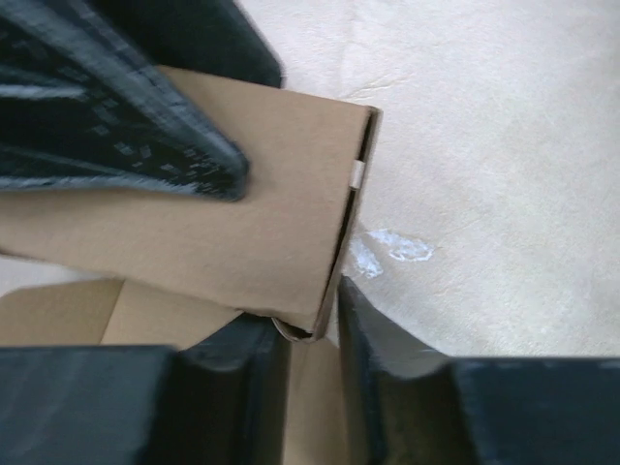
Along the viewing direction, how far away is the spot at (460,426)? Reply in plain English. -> The distance from the camera to the spot at (460,426) is 0.035 meters.
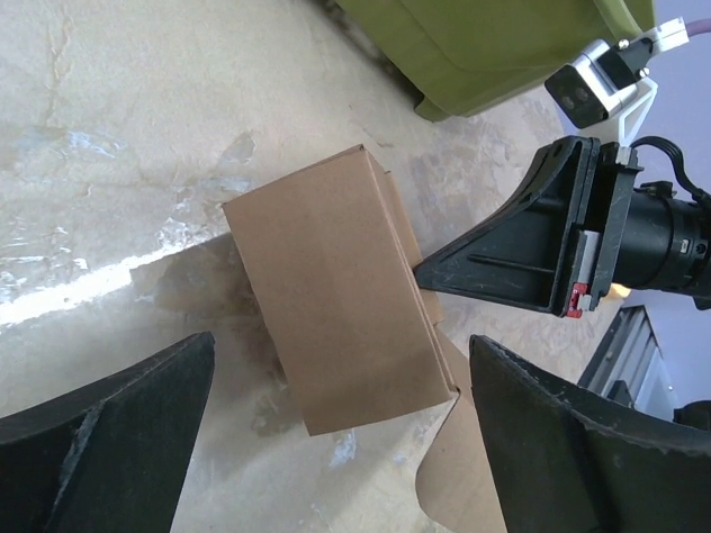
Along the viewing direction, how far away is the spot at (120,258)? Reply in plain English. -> The distance from the camera to the spot at (120,258) is 0.202 meters.
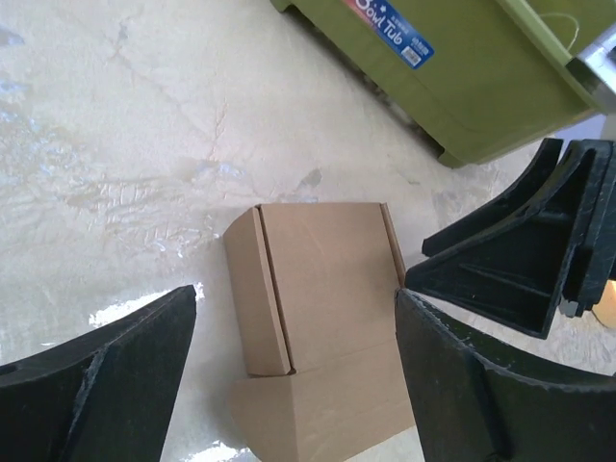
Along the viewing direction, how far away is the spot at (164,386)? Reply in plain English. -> The distance from the camera to the spot at (164,386) is 0.115 meters.
